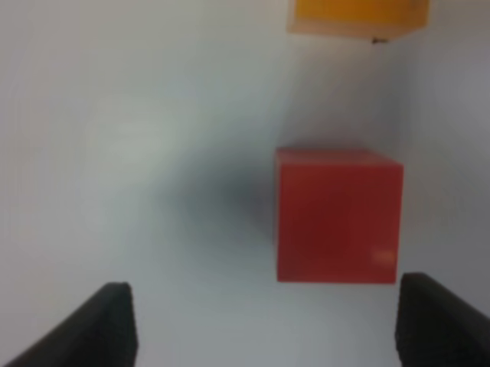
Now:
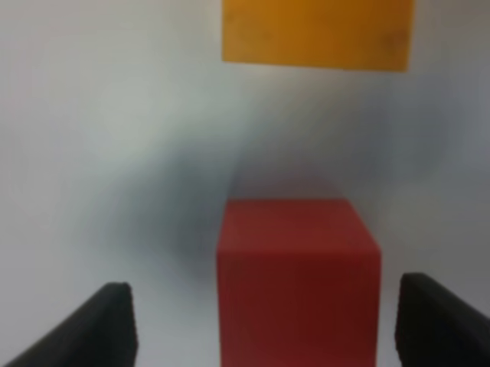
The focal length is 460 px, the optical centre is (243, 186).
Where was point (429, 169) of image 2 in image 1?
[436, 128]
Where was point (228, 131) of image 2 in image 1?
[283, 96]
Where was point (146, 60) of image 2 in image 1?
[224, 41]
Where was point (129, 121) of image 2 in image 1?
[208, 88]
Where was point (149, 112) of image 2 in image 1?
[224, 81]
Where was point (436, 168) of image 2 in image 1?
[441, 127]
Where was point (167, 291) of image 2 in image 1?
[230, 224]
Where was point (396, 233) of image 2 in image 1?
[411, 179]
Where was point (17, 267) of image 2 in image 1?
[114, 203]
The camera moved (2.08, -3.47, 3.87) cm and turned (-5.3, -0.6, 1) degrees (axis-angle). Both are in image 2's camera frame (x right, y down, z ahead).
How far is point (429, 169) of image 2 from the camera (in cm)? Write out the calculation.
Match in image 1: (436, 128)
Lens distortion: small
Without the rotation = (436, 128) rotated by (5.3, 0.6, -1) degrees = (444, 80)
Disparity in y = 80 − 169 = -89 px
Pixels from centre = 80 − 186 = -106 px
Depth = (focal length × move down − pixels from centre × move ahead) / disparity = (460 × (-3.47) − (-106) × 3.87) / (-89) = (-1596.2 − (-410.22)) / (-89) = -1185.98 / (-89) = 13.3 cm
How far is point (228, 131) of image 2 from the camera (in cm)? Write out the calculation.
Match in image 1: (283, 96)
Lens distortion: small
Without the rotation = (283, 96) rotated by (5.3, 0.6, -1) degrees = (287, 50)
Disparity in y = 50 − 131 = -81 px
Pixels from centre = 50 − 186 = -136 px
Depth = (focal length × move down − pixels from centre × move ahead) / disparity = (460 × (-3.47) − (-136) × 3.87) / (-81) = (-1596.2 − (-526.32)) / (-81) = -1069.88 / (-81) = 13.2 cm
